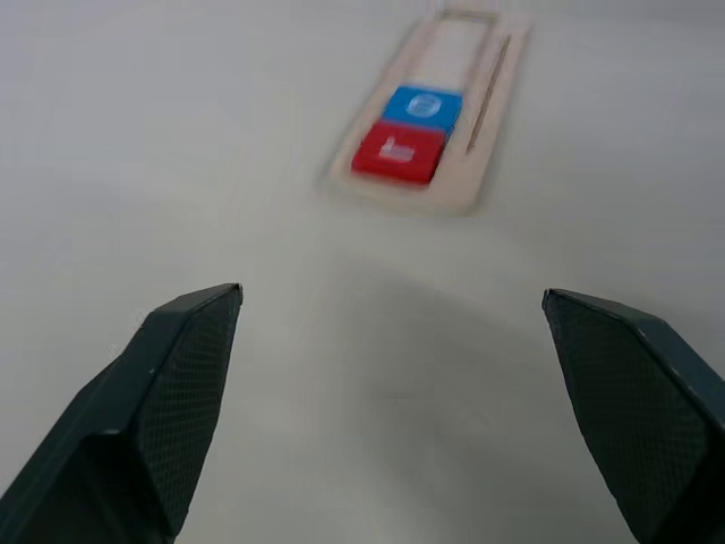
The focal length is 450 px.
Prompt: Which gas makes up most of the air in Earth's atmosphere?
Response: Nitrogen makes up most of the air in Earth's atmosphere.

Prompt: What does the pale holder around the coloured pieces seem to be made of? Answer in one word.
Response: Wood

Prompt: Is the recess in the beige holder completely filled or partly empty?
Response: The recess is partly empty.

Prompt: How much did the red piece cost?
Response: The photo doesn't show what the red piece cost, so I can't tell.

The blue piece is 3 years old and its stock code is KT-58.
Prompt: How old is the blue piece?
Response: The blue piece is 3 years old.

Prompt: Straight-line distance, the tray at pixel (499, 79) to the point at (426, 130) (inches)?
Response: Around 2.5 inches.

